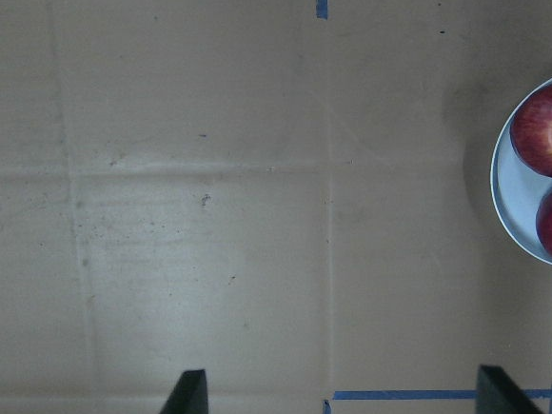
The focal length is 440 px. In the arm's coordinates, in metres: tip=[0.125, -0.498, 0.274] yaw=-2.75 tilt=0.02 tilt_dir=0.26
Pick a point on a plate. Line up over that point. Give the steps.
Plate: at (519, 189)
Spot straight below the gripper: (326, 251)
Offset right in the picture: about 0.177 m
Offset up in the picture: about 0.056 m
Picture right, in the arm's axes = (cos(yaw), sin(yaw)) = (cos(-2.75), sin(-2.75)) = (-0.924, -0.382)
Picture up, in the arm's axes = (-sin(yaw), cos(yaw)) = (0.382, -0.924)
Move = offset right * picture right + offset up * picture up = 0.177 * (-0.924, -0.382) + 0.056 * (0.382, -0.924) = (-0.142, -0.119) m
Goal = tip + move = (0.125, -0.498) + (-0.142, -0.119) = (-0.017, -0.617) m
Length of the move = sqrt((-0.142)^2 + (-0.119)^2) = 0.185 m
Lined up before the move (within 0.02 m)? 0.185 >= 0.02, so no
